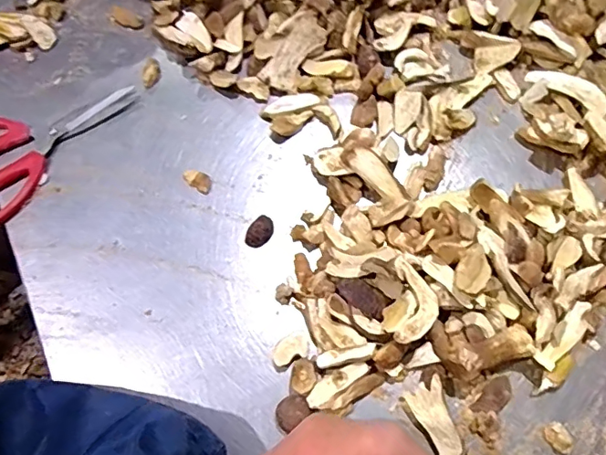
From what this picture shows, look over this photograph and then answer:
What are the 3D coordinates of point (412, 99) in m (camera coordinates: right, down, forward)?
(0.092, -0.107, 0.422)

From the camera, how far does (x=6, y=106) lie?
45.2cm

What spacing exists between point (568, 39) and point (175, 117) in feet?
1.137

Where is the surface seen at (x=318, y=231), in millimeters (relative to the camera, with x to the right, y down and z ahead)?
(12, 3, 393)

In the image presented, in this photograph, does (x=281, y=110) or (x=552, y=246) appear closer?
(x=552, y=246)

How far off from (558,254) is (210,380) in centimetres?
27.0

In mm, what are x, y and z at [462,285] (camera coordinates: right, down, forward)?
(106, 39, 338)

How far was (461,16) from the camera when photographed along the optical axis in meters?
0.470

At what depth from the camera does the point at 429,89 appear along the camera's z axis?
1.444ft

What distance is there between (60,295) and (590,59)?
481 mm

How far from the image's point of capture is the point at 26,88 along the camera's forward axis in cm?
45.9

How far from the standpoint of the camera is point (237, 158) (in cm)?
43.0

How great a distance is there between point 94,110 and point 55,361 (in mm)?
216

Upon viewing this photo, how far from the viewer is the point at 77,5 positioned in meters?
0.497

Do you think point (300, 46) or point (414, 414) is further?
point (300, 46)

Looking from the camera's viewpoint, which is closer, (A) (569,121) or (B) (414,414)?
(B) (414,414)

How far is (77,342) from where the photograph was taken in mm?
373

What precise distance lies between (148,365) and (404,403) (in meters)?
0.184

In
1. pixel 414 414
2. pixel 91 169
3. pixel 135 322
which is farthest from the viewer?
pixel 91 169

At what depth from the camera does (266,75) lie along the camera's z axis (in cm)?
44.3

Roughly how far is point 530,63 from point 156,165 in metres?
0.345

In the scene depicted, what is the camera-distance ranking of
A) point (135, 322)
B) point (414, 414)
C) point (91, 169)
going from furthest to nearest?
1. point (91, 169)
2. point (135, 322)
3. point (414, 414)

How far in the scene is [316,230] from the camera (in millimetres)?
393
